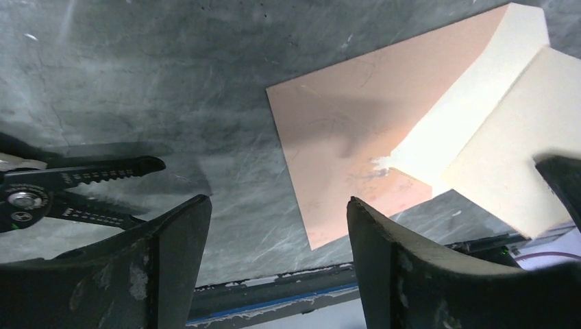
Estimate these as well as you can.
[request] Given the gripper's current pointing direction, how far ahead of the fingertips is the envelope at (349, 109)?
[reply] 3.1 centimeters along the approach axis.
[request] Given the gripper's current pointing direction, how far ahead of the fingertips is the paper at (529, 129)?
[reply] 4.6 centimeters along the approach axis.
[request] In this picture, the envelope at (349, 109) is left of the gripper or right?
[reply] Right.
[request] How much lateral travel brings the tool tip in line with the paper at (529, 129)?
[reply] Probably 14.6 centimeters to the right.
